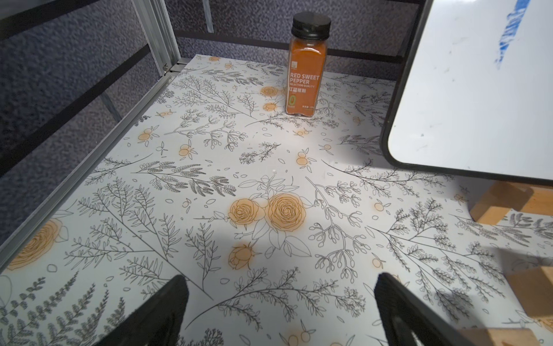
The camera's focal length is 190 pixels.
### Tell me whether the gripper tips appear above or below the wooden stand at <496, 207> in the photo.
below

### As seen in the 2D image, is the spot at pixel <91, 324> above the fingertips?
no

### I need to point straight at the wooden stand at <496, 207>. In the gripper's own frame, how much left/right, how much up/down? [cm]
20.5 centimetres right; 2.3 centimetres down

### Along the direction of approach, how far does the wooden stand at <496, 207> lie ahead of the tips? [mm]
87 millimetres

